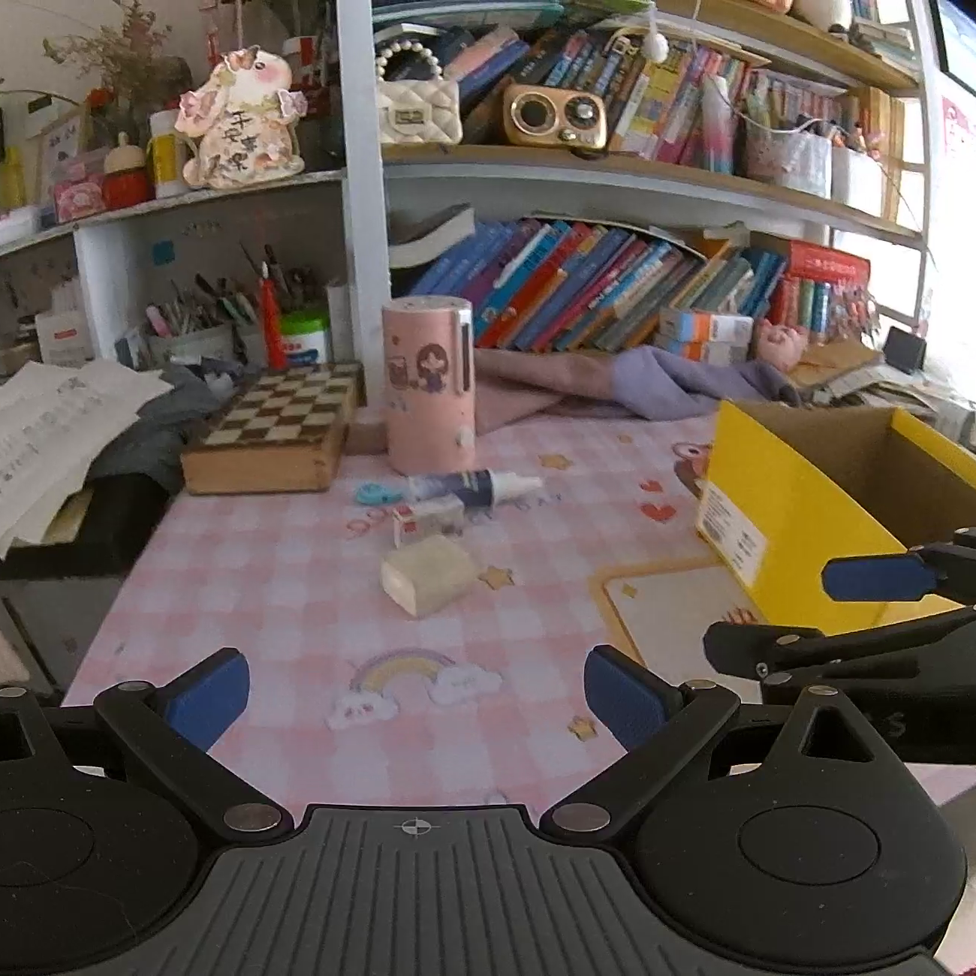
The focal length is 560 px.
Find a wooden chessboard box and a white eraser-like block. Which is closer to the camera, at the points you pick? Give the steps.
Wooden chessboard box: at (281, 435), depth ≈ 52.4 cm
White eraser-like block: at (426, 574), depth ≈ 37.7 cm
Comparison: 37.7 < 52.4
Closer: white eraser-like block
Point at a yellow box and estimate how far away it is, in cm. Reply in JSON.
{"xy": [802, 489], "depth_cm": 30.3}
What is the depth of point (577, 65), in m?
0.559
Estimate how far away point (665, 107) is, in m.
0.583
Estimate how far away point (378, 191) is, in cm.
57.8
